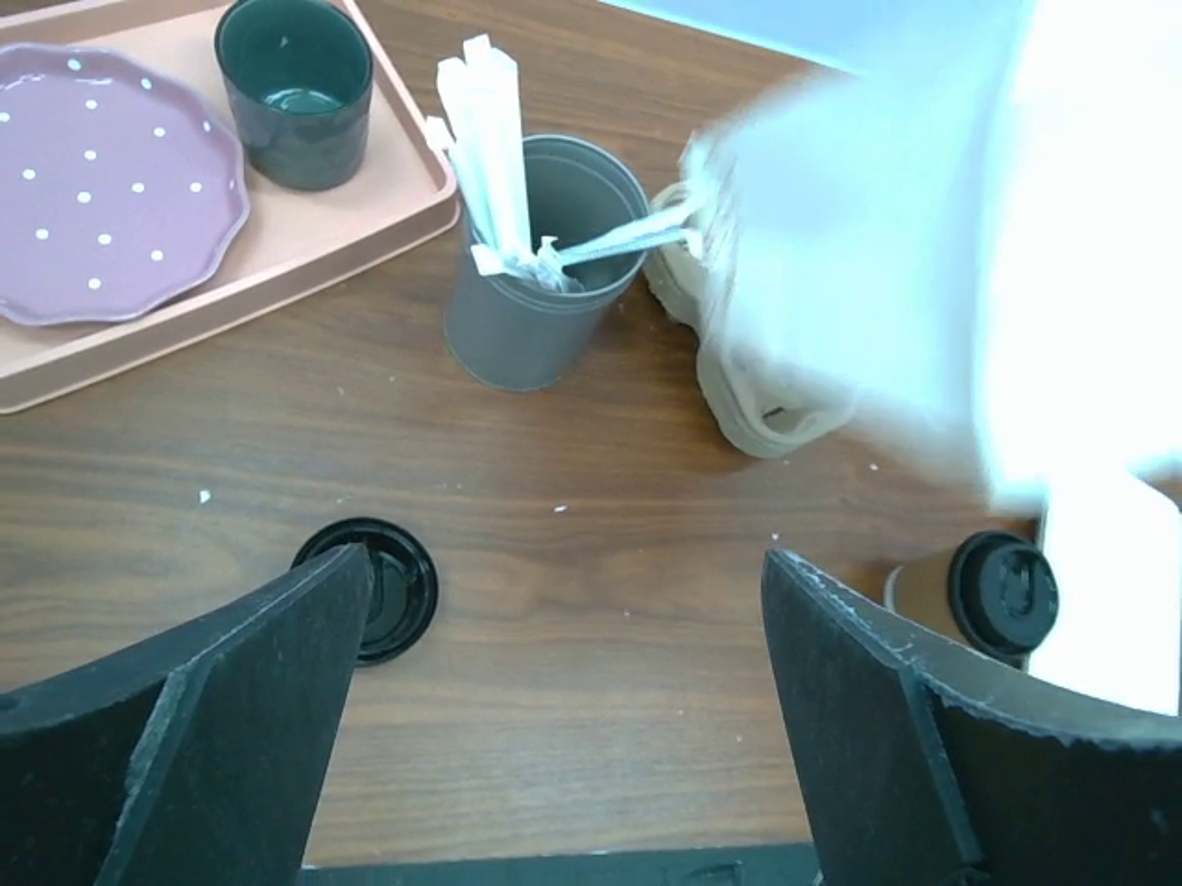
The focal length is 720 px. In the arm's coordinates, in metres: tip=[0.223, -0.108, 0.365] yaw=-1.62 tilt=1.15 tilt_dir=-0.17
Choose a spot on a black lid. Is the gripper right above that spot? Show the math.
Black lid: at (1003, 591)
Going straight down, the gripper lands at: (436, 635)
Error right in the image ~ 0.370 m
Error up in the image ~ 0.029 m
Image right, in the arm's axes = (cos(yaw), sin(yaw)) = (cos(-1.62), sin(-1.62)) = (-0.049, -0.999)
Image up, in the arm's axes = (-sin(yaw), cos(yaw)) = (0.999, -0.049)
Move = error right * image right + error up * image up = 0.370 * (-0.049, -0.999) + 0.029 * (0.999, -0.049) = (0.011, -0.371) m
Target = tip + move = (0.223, -0.108) + (0.011, -0.371) = (0.234, -0.479) m
Length of the move = sqrt(0.011**2 + (-0.371)**2) = 0.371 m
Lined up (within 0.02 m)? 0.371 >= 0.02, so no
